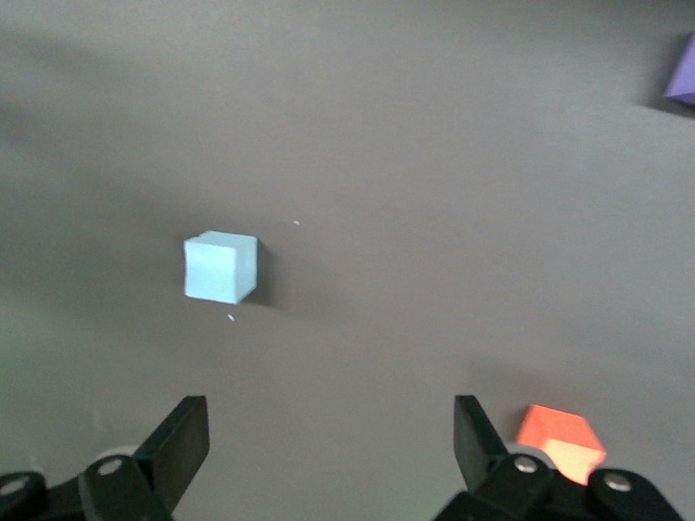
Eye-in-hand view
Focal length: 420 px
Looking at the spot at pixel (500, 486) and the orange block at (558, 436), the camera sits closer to the spot at pixel (500, 486).
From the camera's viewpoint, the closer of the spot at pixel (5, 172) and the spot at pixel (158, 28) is the spot at pixel (158, 28).
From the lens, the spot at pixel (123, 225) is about 50.4 centimetres away.
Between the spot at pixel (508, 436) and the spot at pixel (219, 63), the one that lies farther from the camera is the spot at pixel (508, 436).
